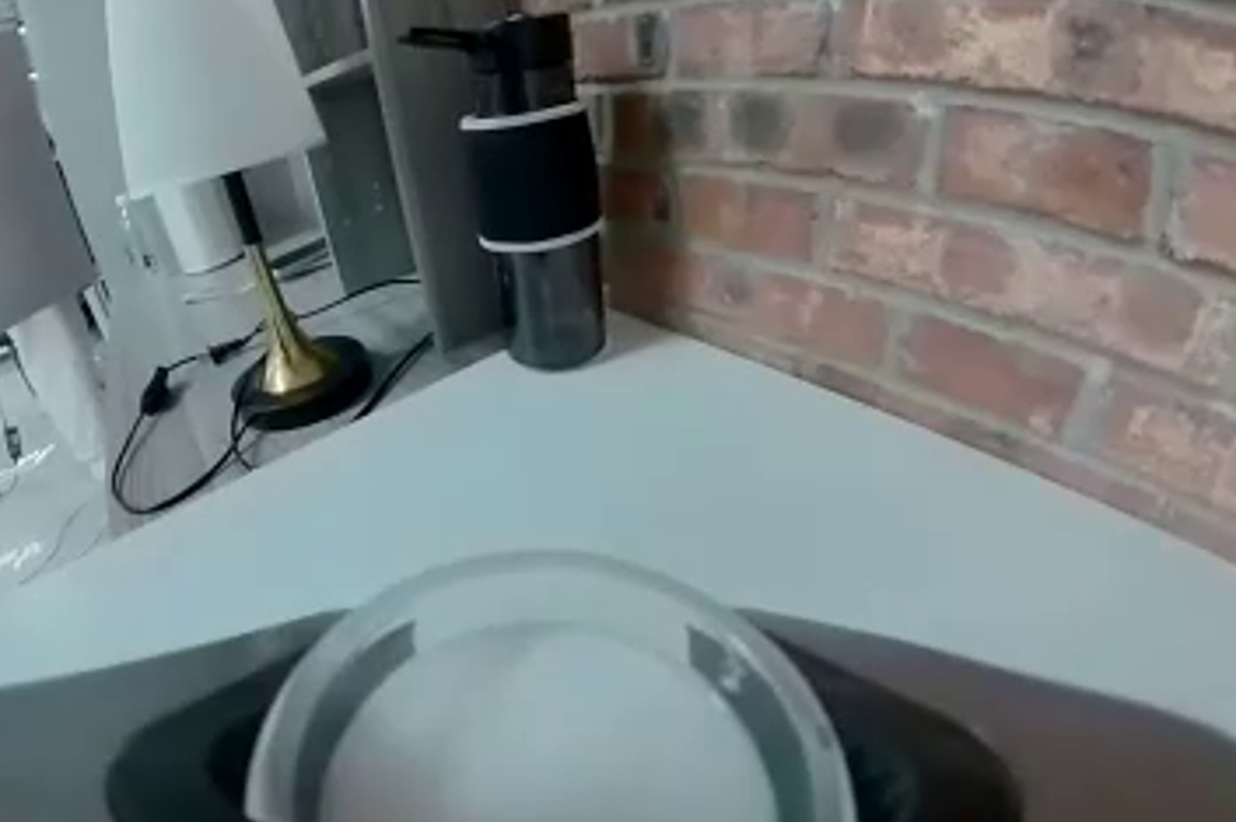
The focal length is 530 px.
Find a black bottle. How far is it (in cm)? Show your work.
Position in the image: (540, 211)
Opposite edges: (487, 25), (556, 368)
Span in pixels = √((556 - 487)² + (368 - 25)²) = 350 px
Real span ≈ 24.3 cm
Distance = focal length × real span / span in pixels = 530 × 24.3 / 350 = 36.8 cm
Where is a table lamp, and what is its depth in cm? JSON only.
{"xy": [211, 99], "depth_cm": 29.4}
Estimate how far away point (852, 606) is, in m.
0.205
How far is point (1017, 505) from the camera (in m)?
0.228
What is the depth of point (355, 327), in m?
0.581
